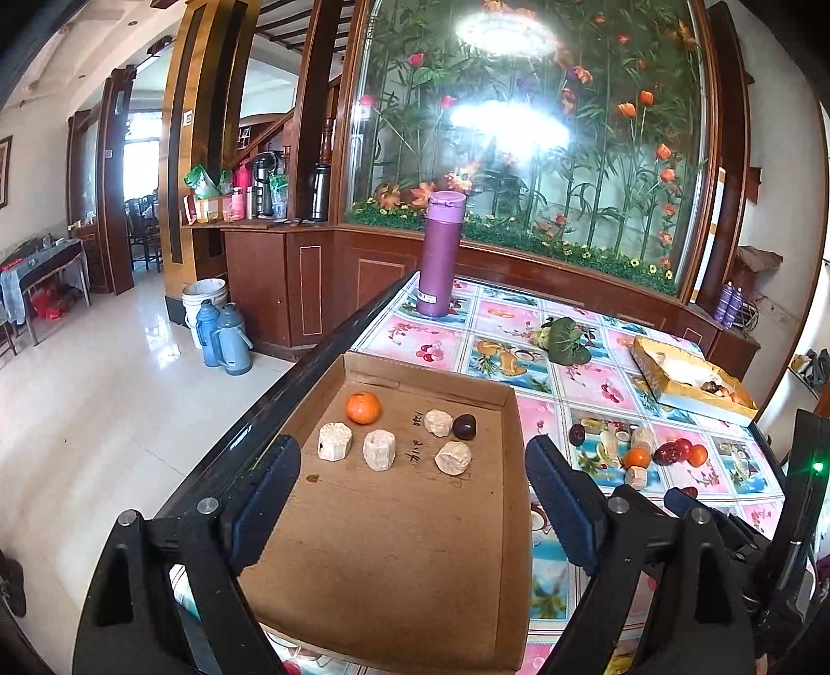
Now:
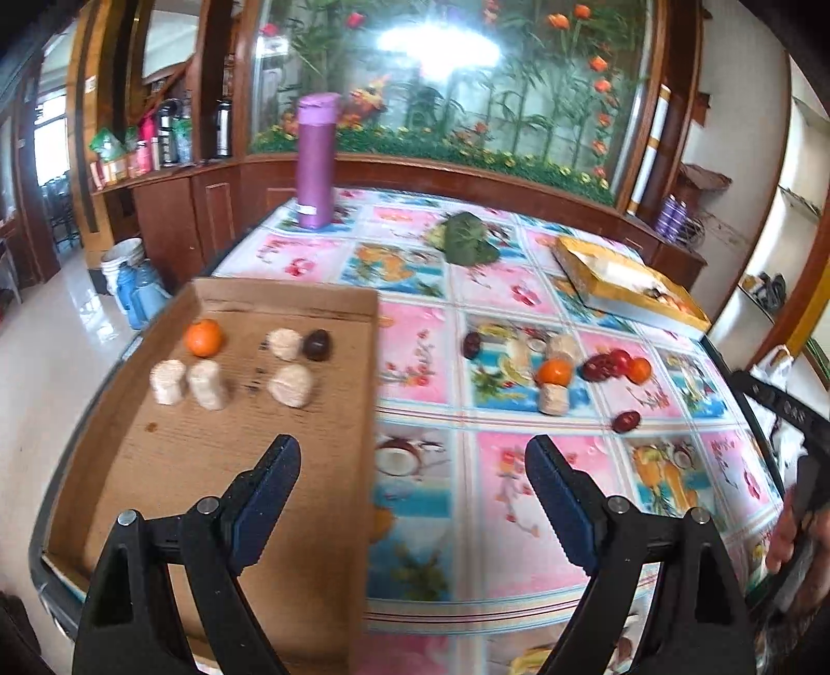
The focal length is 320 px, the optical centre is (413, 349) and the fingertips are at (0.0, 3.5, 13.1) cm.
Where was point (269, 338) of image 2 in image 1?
[426, 416]
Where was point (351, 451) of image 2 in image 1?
[499, 512]
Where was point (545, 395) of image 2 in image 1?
[631, 474]
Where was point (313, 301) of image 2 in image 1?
[452, 388]
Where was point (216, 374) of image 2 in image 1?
[393, 442]
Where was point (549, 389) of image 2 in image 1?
[634, 470]
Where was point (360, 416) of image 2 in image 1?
[502, 485]
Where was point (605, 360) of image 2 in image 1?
[672, 447]
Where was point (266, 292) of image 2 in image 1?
[414, 375]
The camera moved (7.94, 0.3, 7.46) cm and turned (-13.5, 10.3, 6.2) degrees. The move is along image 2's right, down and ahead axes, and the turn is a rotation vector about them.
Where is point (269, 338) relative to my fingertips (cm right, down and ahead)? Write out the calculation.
Match in image 1: (426, 416)
Lens distortion: too large to triangulate
Depth ≈ 24.9 cm
Right of the camera ≈ -12.1 cm
Down from the camera ≈ -0.9 cm
From the fingertips = (right, down, depth) - fingertips = (-12.1, -0.9, 24.9) - (0.0, 3.5, 13.1) = (-12.1, -4.4, 11.8) cm
Is that point where the fingertips would close? no
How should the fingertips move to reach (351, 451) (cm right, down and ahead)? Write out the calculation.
Match in image 1: (499, 512)
Lens distortion: too large to triangulate
Depth ≈ 20.6 cm
Right of the camera ≈ -4.2 cm
Down from the camera ≈ 6.9 cm
From the fingertips = (right, down, depth) - fingertips = (-4.2, 6.9, 20.6) - (0.0, 3.5, 13.1) = (-4.2, 3.4, 7.5) cm
Is that point where the fingertips would close? no
